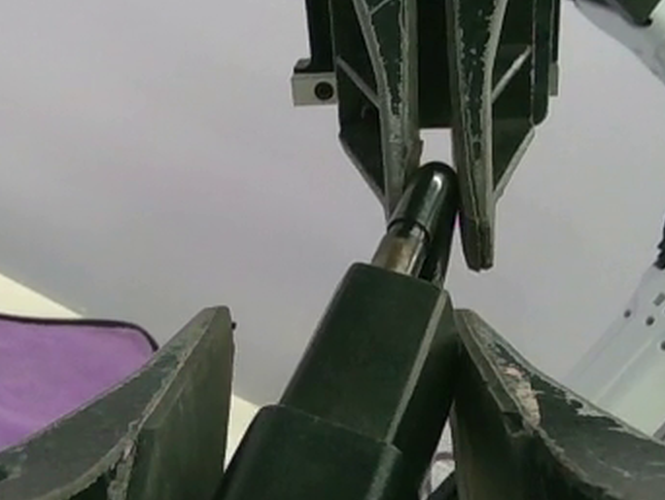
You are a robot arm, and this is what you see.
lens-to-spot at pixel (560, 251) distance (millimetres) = 776
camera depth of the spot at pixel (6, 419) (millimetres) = 536
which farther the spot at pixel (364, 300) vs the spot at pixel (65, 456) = spot at pixel (364, 300)
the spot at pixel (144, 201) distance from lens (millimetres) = 779
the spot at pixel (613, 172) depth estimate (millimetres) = 746
